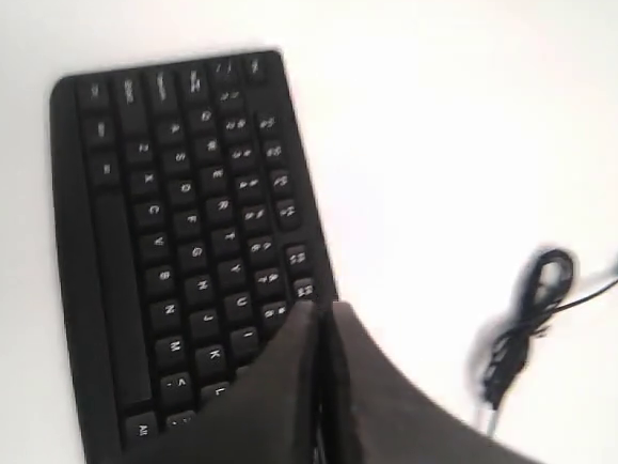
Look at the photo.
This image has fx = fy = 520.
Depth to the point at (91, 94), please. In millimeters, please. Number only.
310
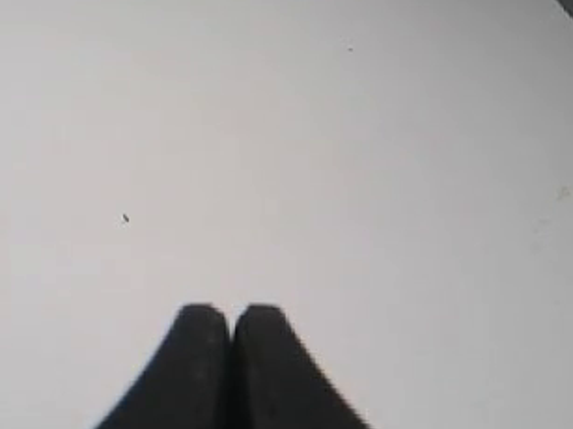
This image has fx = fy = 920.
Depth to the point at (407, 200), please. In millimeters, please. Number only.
464
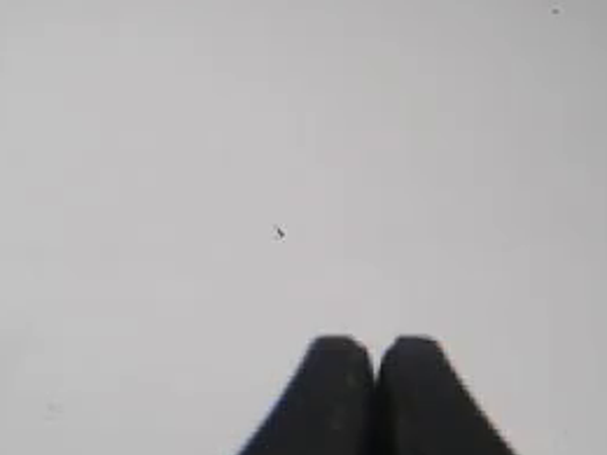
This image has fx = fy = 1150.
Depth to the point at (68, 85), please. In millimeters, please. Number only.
537
